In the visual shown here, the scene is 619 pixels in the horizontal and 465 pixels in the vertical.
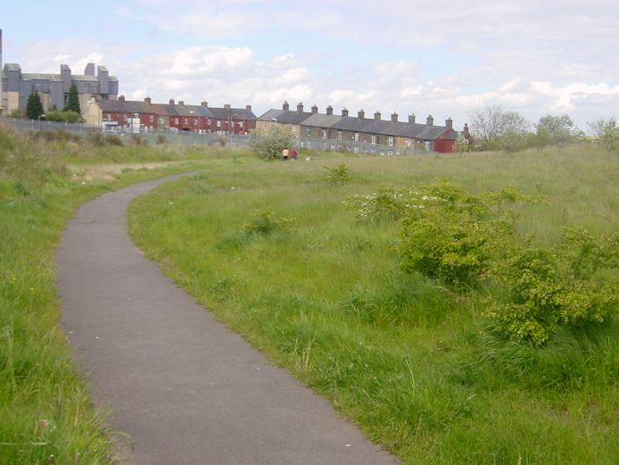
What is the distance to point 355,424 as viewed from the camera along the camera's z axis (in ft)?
18.4

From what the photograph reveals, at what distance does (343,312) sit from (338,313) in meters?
0.08

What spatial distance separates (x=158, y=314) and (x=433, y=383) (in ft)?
13.6

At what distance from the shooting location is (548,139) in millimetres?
56775

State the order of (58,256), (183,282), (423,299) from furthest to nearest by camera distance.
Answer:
(58,256), (183,282), (423,299)

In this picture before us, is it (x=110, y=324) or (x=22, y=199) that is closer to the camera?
(x=110, y=324)

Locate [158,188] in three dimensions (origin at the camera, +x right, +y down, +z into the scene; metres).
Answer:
(-5.44, -1.57, 26.58)

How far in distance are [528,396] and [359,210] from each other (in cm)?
817

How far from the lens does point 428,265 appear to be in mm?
8527

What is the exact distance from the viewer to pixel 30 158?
2485 centimetres

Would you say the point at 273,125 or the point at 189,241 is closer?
the point at 189,241

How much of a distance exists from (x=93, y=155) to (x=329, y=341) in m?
38.8

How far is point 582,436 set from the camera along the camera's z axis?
496cm

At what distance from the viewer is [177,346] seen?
7531mm

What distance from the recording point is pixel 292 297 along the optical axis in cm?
872

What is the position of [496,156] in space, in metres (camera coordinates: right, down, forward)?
(9.43, -3.83, 37.63)

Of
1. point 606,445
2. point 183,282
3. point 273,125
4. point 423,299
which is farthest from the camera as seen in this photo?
point 273,125

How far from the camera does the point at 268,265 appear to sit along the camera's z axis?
1108cm

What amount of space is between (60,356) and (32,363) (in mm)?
379

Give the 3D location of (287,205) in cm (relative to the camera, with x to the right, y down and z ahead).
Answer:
(-49, -60, 1653)

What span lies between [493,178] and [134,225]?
1003 cm

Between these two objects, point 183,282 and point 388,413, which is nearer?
point 388,413

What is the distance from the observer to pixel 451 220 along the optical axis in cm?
918
